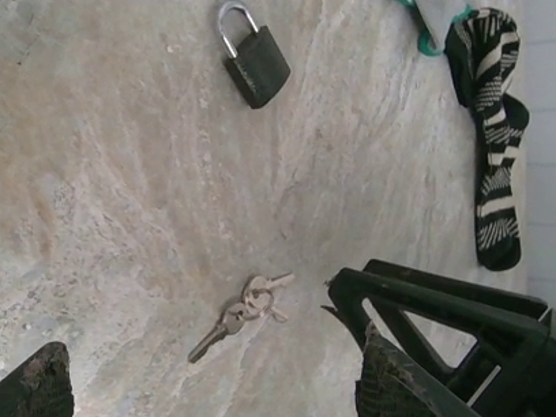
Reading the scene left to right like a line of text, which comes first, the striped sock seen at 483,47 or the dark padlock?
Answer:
The dark padlock
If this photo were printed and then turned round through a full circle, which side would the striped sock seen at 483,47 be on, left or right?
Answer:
Right
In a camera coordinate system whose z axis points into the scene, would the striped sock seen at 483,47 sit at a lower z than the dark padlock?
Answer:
No
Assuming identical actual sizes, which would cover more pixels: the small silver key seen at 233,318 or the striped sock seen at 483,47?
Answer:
The small silver key
